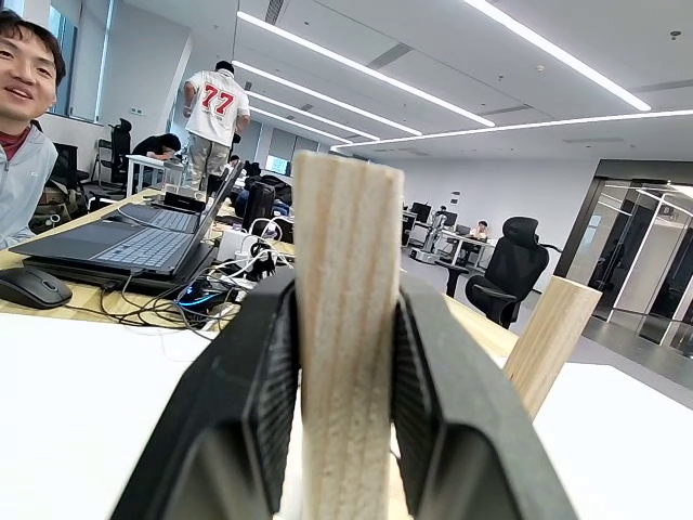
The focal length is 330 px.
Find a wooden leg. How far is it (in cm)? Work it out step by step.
Pixel: (349, 249)
Edge pixels: (300, 335), (391, 335)
Span in the image = 391 − 300 = 91 px
Physical span ≈ 2.1 cm
Depth = focal length × physical span / span in the image = 330 × 2.1 / 91 = 7.6 cm
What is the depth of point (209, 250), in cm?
83.1
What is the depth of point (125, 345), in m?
0.415
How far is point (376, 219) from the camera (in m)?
0.073
